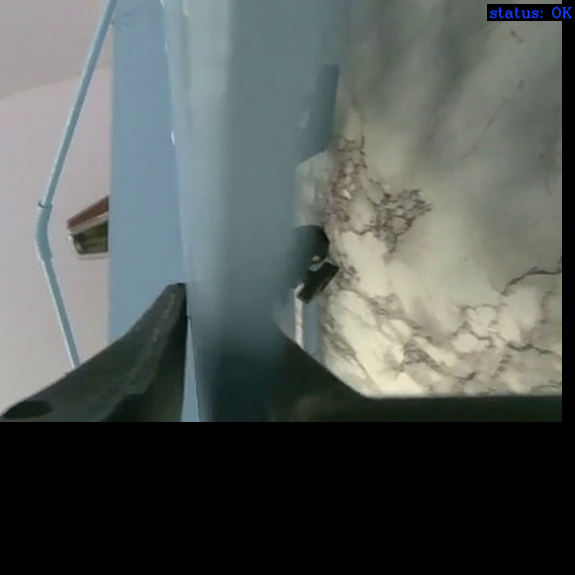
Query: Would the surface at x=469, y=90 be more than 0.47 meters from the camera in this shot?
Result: no
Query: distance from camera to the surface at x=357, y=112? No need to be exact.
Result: roughly 0.28 meters
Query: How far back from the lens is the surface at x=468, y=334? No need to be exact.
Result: roughly 0.24 meters
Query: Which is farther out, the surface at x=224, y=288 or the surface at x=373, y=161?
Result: the surface at x=373, y=161
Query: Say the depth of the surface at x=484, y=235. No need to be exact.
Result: roughly 0.21 meters
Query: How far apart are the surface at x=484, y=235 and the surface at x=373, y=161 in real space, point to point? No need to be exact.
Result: roughly 0.08 meters
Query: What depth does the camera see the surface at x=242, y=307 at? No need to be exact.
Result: roughly 0.09 meters
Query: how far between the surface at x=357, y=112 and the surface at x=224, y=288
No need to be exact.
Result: roughly 0.21 meters
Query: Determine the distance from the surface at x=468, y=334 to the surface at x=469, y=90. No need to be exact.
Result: roughly 0.11 meters
